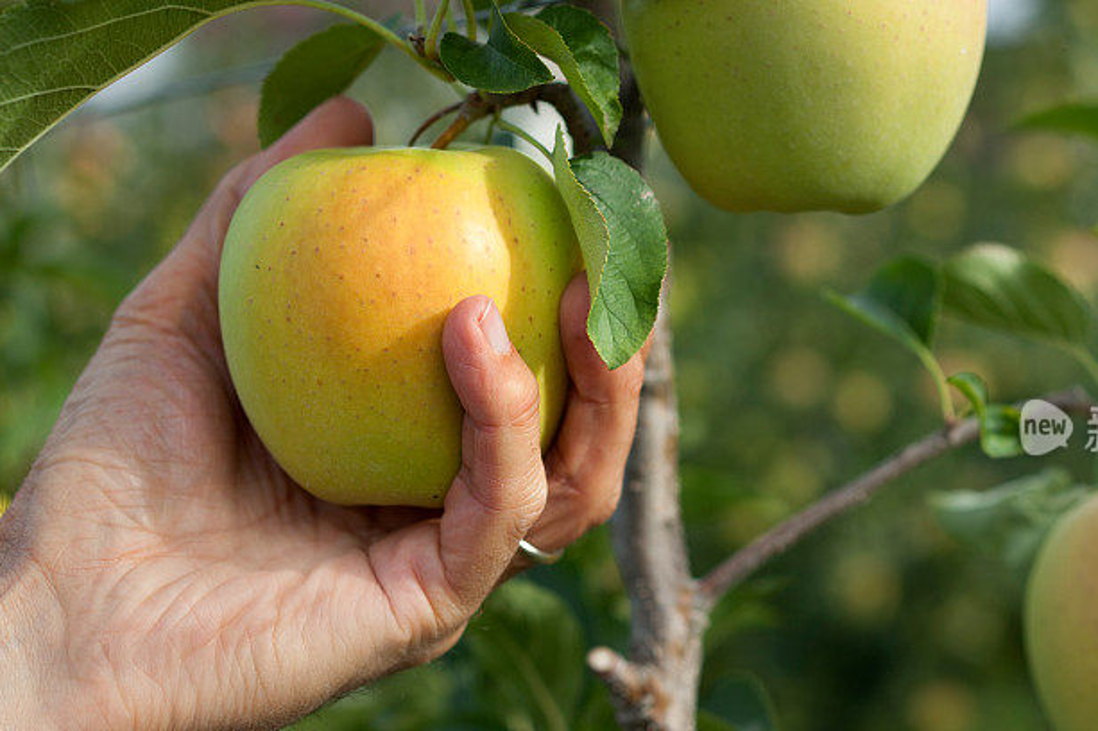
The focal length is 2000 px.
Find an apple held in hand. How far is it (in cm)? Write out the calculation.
Pixel: (384, 307)
Edges: (273, 454), (509, 149)
Size in the image = √((509 − 273)² + (454 − 149)²) = 386 px
Actual size ≈ 7.5 cm
Depth = focal length × actual size / size in the image = 2000 × 7.5 / 386 = 38.9 cm
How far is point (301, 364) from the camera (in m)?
0.387
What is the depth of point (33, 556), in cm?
42.2
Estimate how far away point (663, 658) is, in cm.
45.2
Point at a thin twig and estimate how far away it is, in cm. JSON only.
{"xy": [934, 448], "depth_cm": 47.1}
